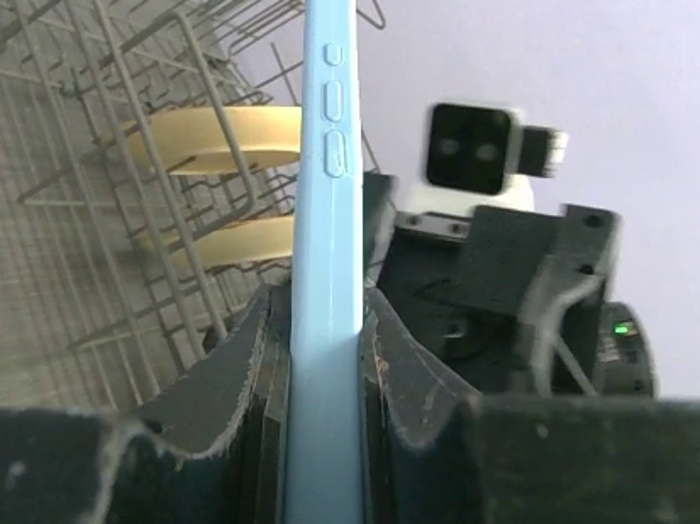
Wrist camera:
Say the depth of point [682, 60]. Reply in plain English. Answer: Depth: 0.791 metres.
In this picture, how far from the camera is point [412, 284]? Reply in plain English. Answer: 0.293 metres from the camera.
In the actual world, point [126, 387] is how far from point [624, 107]? Reply in plain English. Answer: I get 0.657 metres.
camera to point [327, 39] distance pls
Reply in plain English. Answer: Roughly 0.144 metres.
camera distance: point [126, 387] less than point [431, 136]? Return a boolean. Answer: False
